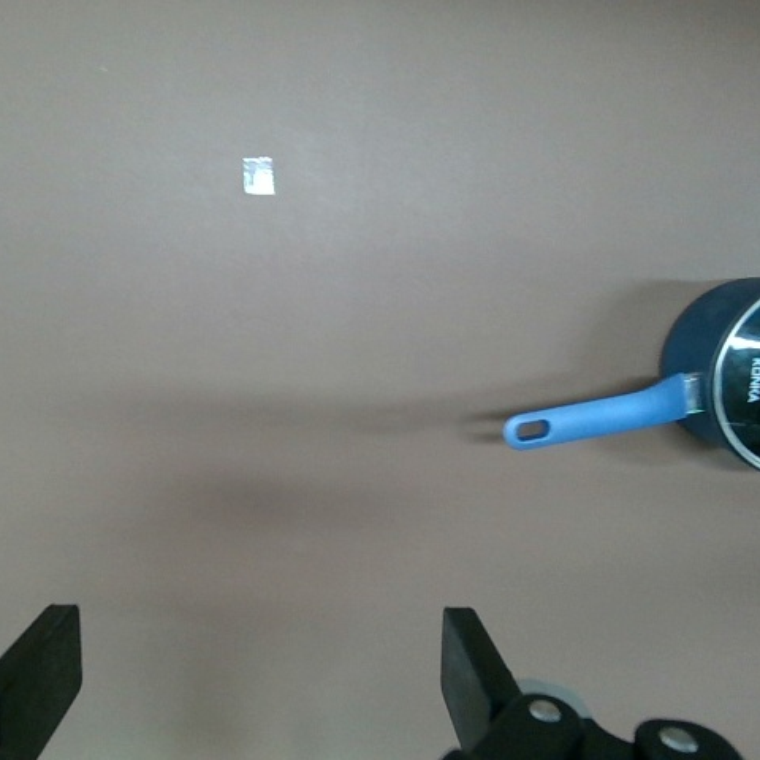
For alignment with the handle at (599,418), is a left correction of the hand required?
nope
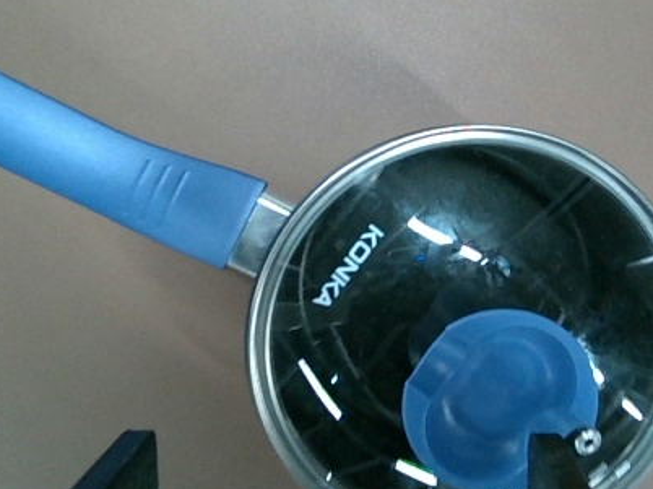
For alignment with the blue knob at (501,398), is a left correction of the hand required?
nope
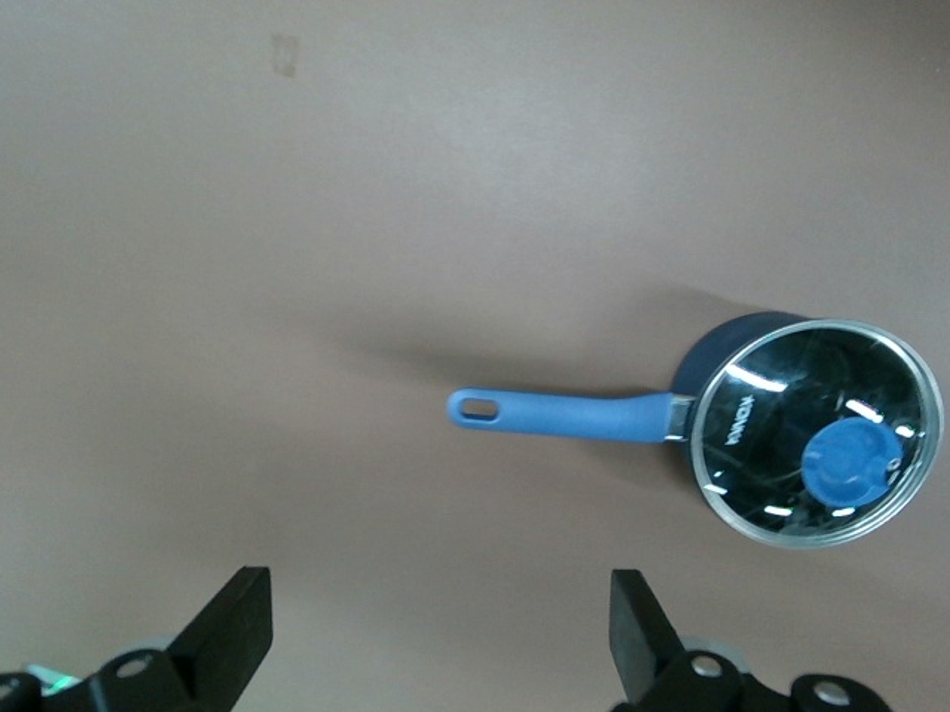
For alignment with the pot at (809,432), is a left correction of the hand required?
nope
